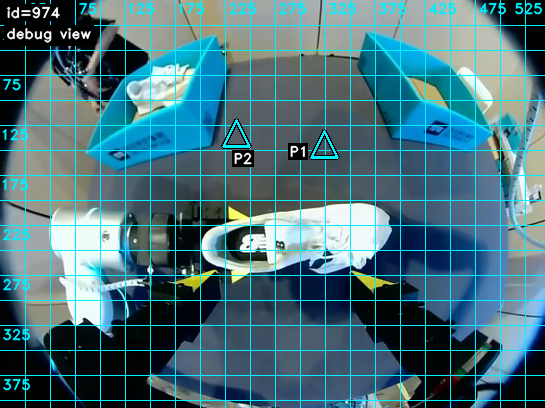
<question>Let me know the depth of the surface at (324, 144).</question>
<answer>About 342 mm.</answer>
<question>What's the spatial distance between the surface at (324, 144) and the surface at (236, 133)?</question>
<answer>About 191 mm.</answer>
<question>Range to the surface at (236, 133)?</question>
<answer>About 357 mm.</answer>
